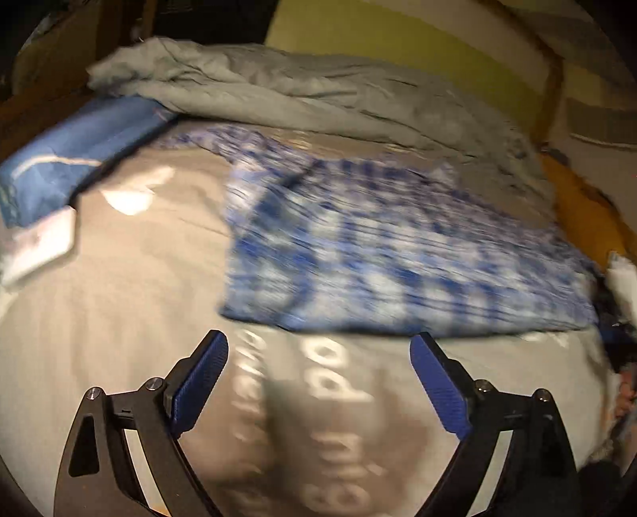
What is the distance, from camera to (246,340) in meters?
0.156

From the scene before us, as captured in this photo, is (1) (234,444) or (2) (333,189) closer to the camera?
(1) (234,444)

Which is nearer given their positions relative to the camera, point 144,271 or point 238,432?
point 238,432

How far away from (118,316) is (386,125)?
0.725 m

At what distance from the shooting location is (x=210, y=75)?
17.14 inches

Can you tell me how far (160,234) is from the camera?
0.206 metres

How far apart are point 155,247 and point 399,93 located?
79.3 cm

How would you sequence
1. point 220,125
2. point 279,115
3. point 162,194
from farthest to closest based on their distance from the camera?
point 279,115
point 220,125
point 162,194

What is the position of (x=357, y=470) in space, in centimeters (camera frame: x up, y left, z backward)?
(-12.6, -2.3, -10.4)

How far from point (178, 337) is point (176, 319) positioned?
0.015m

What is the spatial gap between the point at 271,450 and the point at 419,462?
9.7 centimetres

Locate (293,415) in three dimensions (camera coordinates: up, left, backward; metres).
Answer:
(-0.094, 0.015, -0.125)

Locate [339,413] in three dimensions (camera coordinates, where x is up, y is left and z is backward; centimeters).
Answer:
(-9.7, -1.3, -13.1)

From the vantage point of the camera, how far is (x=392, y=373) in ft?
0.523

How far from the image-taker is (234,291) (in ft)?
0.546

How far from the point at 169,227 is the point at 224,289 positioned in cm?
10.2

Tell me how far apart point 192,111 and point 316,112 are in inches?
12.16

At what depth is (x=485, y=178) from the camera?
683 millimetres

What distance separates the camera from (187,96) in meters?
0.424

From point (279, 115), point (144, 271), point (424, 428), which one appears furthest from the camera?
point (279, 115)

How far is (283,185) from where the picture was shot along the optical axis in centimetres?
28.0

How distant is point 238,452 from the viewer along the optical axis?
10.0 cm

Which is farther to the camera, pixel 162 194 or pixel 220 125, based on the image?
pixel 220 125
